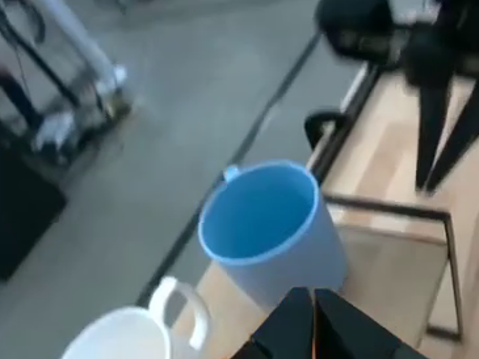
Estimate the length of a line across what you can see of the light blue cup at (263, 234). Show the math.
Actual span ~ 8.2 cm
Edge pixels: (206, 251), (328, 216)
Span in the image = sqrt((328 - 206)**2 + (251 - 216)**2) = 127 px
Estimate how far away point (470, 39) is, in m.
0.226
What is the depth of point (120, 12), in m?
4.860
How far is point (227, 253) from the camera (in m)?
0.296
